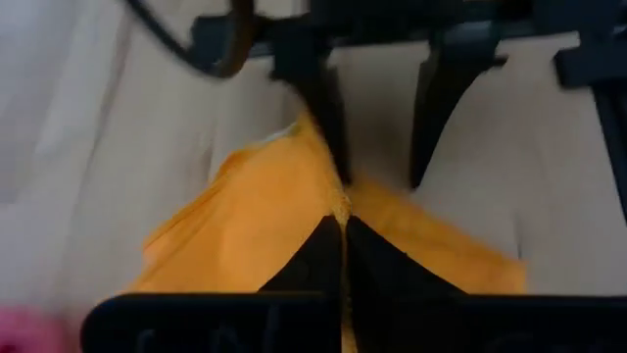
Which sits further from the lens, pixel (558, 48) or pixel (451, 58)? When pixel (451, 58) and pixel (558, 48) are compared by camera distance, the farther is pixel (558, 48).
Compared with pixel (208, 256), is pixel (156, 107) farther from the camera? Yes
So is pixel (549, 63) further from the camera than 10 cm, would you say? Yes
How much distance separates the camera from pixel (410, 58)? The range from the camera to pixel (410, 58) is 21.8 cm.
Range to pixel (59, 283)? The distance from the camera to pixel (59, 283) comes out to 19.6 cm.
